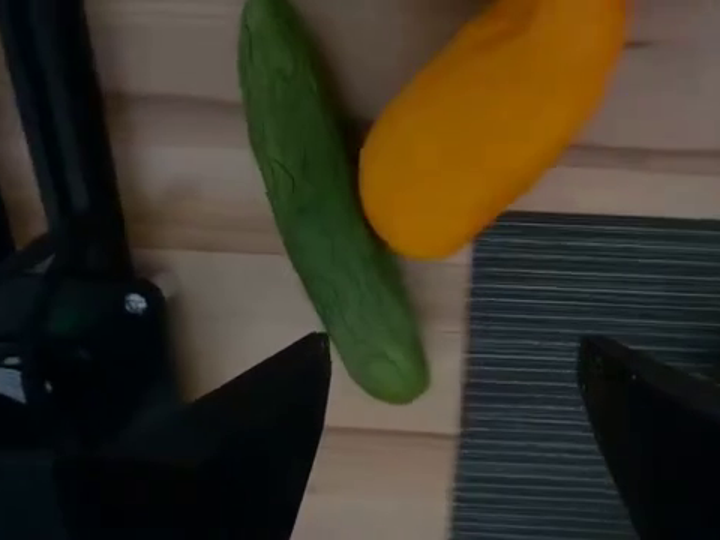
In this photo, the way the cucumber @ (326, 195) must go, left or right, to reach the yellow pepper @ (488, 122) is right.
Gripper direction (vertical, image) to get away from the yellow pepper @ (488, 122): down.
